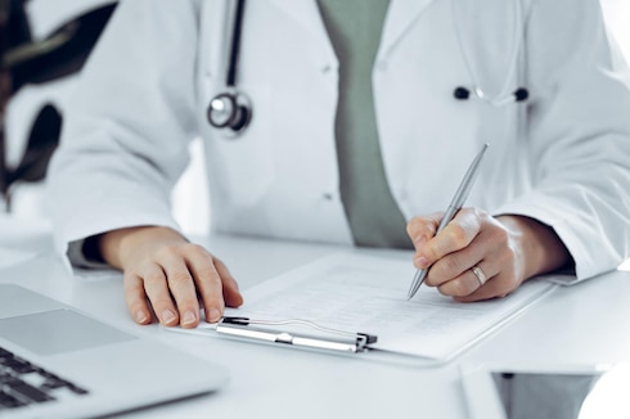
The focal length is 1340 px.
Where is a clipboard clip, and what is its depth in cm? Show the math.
Position in the image: (297, 338)
Edge pixels: (216, 324), (373, 343)
Apparent size = √((373 − 216)² + (343 − 324)²) = 158 px
Physical size ≈ 10.6 cm
Depth = focal length × physical size / apparent size = 1340 × 10.6 / 158 = 89.9 cm
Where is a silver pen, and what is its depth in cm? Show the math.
Position in the image: (451, 211)
Edge pixels: (409, 298), (486, 143)
Apparent size = √((486 − 409)² + (298 − 143)²) = 173 px
Physical size ≈ 12.9 cm
Depth = focal length × physical size / apparent size = 1340 × 12.9 / 173 = 99.9 cm
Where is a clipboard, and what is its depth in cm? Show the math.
Position in the image: (364, 314)
Edge pixels: (167, 329), (549, 291)
Apparent size = √((549 − 167)² + (329 − 291)²) = 384 px
Physical size ≈ 27.7 cm
Depth = focal length × physical size / apparent size = 1340 × 27.7 / 384 = 96.7 cm
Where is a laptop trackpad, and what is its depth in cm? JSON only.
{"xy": [54, 332], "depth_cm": 89.5}
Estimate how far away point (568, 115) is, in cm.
116.5
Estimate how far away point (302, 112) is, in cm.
127.9
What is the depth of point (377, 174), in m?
1.28
